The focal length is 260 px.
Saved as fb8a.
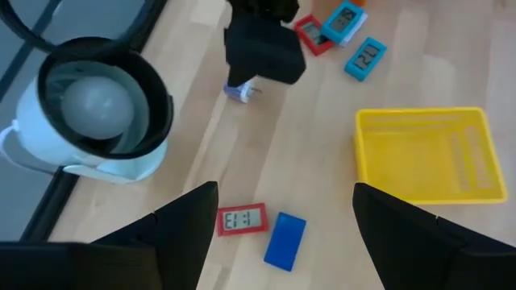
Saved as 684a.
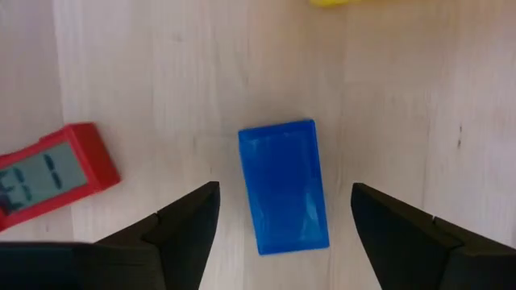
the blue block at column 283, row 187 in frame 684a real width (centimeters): 3.5
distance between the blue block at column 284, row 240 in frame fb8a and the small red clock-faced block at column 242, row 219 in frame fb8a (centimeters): 5.8
